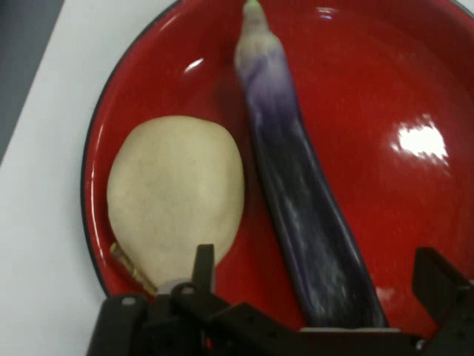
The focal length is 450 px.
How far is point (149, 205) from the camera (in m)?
0.216
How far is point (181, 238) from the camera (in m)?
0.213
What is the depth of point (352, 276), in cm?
23.7
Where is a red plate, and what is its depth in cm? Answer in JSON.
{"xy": [400, 89], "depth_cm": 26.5}
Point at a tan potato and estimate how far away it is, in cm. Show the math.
Position in the image: (178, 196)
Opposite edges: (107, 205), (244, 205)
Size in pixels = 244 − 107 = 137 px
True size ≈ 7.1 cm
Distance = focal length × true size ÷ size in pixels = 450 × 7.1 ÷ 137 = 23.3 cm
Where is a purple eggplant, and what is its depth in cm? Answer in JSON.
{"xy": [296, 170], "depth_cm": 24.6}
